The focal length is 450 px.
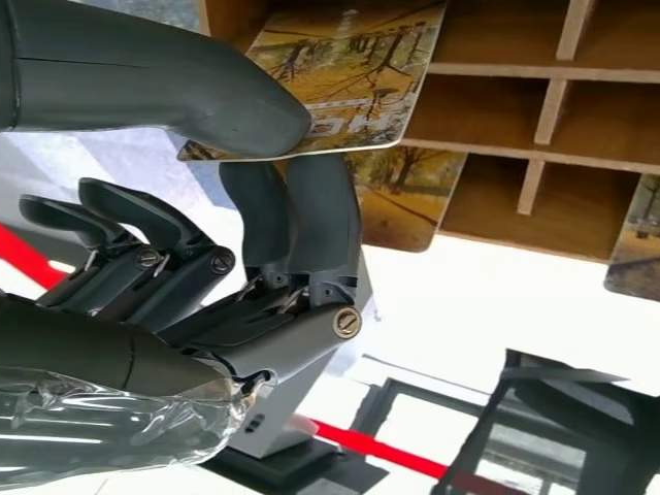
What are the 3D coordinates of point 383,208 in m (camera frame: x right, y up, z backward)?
(0.019, 0.014, -0.163)

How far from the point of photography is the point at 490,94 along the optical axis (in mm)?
152

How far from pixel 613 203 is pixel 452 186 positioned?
53 mm

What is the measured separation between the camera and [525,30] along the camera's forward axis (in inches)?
5.12

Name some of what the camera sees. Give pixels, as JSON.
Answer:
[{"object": "card", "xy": [348, 62]}, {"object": "tray", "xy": [564, 103]}]

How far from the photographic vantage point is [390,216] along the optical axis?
16.1 centimetres

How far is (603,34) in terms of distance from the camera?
120mm

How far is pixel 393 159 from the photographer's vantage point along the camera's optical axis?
16.9 cm

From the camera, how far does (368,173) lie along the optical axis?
169 millimetres

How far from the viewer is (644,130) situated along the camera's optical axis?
0.132m

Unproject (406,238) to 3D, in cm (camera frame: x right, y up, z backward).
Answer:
(2.6, 0.3, -15.7)

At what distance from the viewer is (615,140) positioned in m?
0.133

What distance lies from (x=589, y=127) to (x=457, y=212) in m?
0.048
